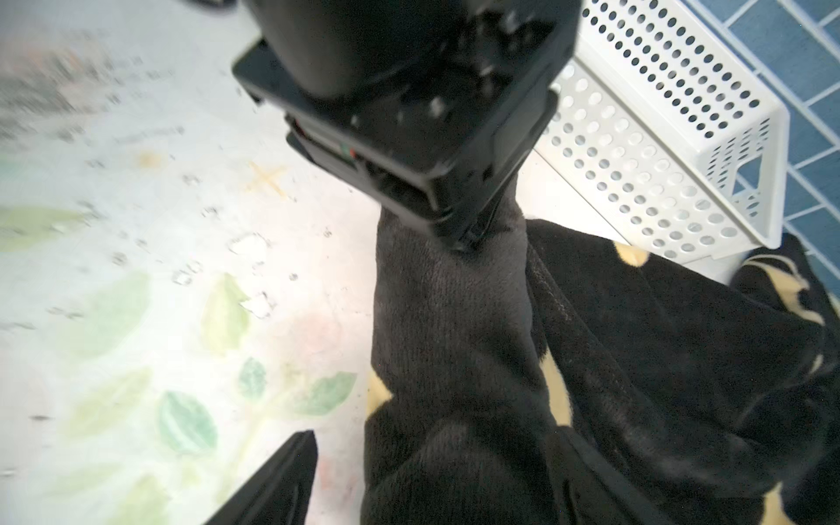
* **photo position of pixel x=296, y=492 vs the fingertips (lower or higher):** lower
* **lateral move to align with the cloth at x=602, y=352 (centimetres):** 11.9 to the right
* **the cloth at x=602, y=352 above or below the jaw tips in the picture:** above
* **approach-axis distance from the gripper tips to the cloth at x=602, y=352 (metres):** 0.091
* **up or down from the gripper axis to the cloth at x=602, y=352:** down
